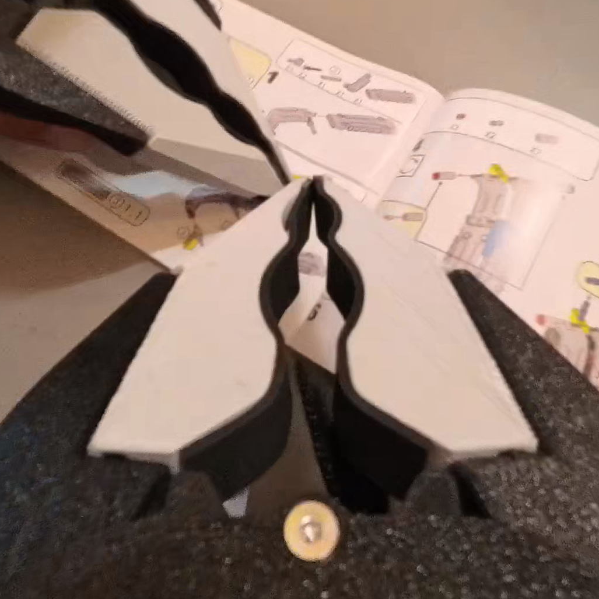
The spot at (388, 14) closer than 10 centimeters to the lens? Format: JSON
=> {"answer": false}
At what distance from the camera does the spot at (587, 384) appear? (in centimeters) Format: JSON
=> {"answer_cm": 7.4}
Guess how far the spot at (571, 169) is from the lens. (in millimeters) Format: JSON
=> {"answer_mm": 181}
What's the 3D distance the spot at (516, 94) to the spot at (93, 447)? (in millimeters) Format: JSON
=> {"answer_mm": 208}
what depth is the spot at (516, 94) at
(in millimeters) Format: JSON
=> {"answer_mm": 193}
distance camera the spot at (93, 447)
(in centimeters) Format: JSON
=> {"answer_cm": 6.9}
